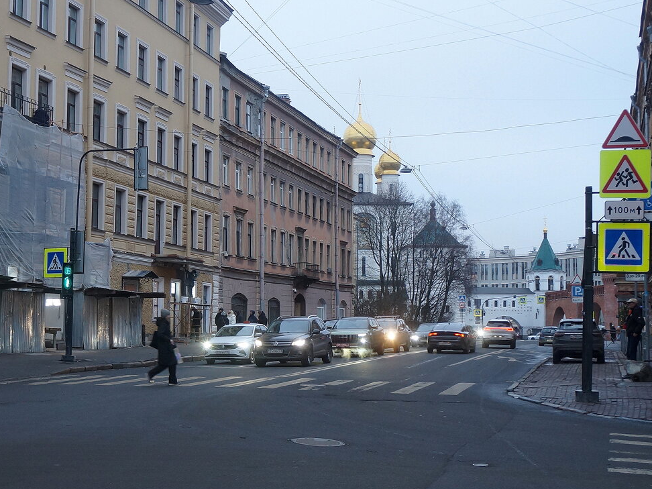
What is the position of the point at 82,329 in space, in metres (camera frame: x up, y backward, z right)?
(-3.20, -35.02, -9.19)

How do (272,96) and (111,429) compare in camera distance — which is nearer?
(111,429)

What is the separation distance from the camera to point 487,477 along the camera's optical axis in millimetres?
8976

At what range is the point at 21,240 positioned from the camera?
32.3 m

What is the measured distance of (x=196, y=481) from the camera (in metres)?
8.31

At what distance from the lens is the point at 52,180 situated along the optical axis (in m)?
34.3

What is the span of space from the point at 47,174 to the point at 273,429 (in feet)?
78.9

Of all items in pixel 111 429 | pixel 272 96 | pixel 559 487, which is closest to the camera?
pixel 559 487

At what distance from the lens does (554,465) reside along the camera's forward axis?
9.78 m

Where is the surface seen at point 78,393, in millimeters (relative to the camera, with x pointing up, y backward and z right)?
(-2820, -17520, -4690)

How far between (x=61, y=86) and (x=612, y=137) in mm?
25522

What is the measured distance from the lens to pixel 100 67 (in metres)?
38.8

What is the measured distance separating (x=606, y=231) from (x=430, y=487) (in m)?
9.58

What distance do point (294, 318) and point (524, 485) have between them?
22.5 meters

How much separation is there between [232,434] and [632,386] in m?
12.8

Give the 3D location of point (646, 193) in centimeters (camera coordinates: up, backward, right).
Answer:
(90, -1602, 566)

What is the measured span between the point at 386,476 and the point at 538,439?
3847 millimetres

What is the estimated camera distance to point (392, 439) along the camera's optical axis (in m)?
11.8

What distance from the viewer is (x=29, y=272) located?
3254 cm

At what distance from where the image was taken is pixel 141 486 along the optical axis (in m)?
8.02

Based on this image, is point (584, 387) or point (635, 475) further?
point (584, 387)

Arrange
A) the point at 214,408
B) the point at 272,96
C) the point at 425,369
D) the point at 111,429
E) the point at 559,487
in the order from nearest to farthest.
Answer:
the point at 559,487, the point at 111,429, the point at 214,408, the point at 425,369, the point at 272,96

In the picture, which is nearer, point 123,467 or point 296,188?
point 123,467
